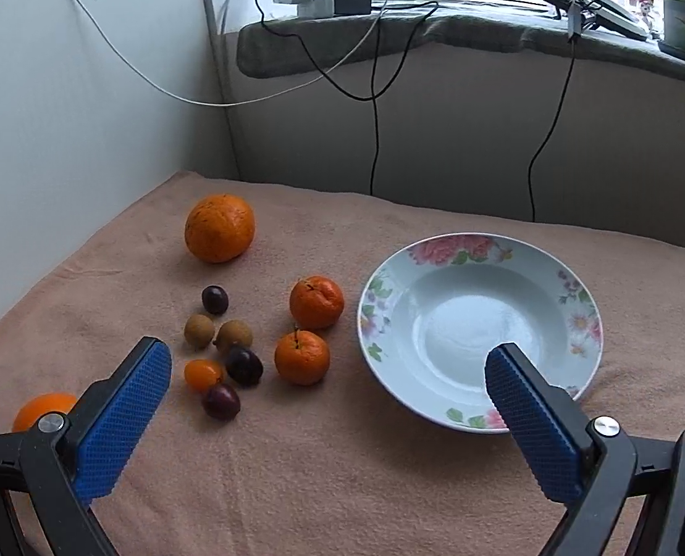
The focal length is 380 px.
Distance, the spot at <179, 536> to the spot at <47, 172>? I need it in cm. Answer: I get 38cm.
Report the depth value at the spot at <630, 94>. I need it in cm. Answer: It's 34cm away.
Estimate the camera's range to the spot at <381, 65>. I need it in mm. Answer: It's roughly 443mm from the lens.
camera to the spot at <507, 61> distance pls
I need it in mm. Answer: I'd say 384mm.
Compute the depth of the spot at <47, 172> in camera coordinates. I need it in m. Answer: I'd say 0.32m.
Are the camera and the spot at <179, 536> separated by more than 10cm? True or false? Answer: True
